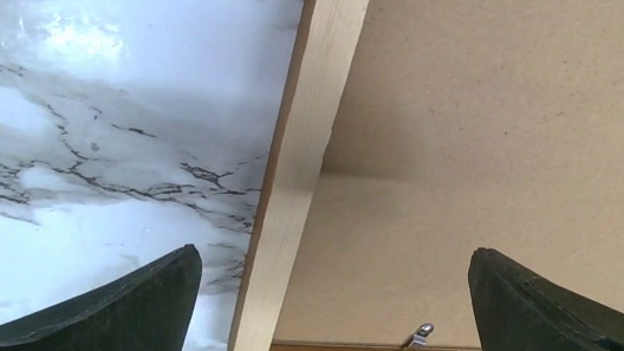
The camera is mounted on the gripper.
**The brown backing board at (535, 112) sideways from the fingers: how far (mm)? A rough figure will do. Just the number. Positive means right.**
73

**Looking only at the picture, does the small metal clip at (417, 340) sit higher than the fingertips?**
no

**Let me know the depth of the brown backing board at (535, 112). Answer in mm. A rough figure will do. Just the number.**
171

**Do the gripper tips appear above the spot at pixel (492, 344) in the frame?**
yes

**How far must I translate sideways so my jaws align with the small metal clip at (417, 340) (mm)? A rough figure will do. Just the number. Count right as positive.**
38

